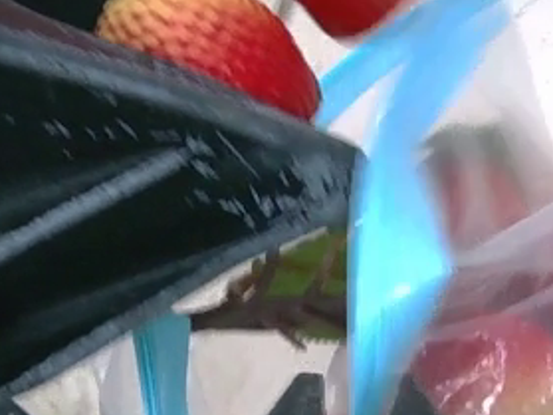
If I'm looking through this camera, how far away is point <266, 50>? It's roughly 0.141 m from the lens.
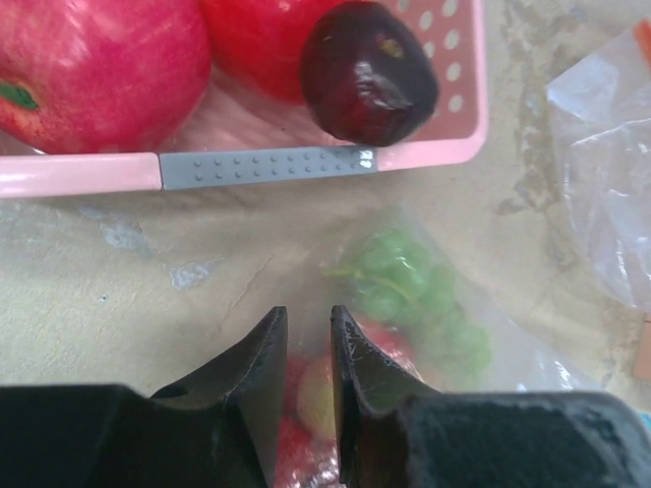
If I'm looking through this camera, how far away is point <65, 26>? It's roughly 0.109 m from the lens.
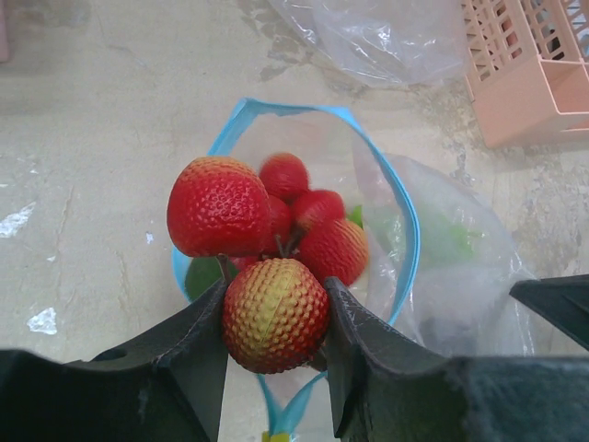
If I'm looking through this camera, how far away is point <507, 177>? It's roughly 0.446 m from the lens.
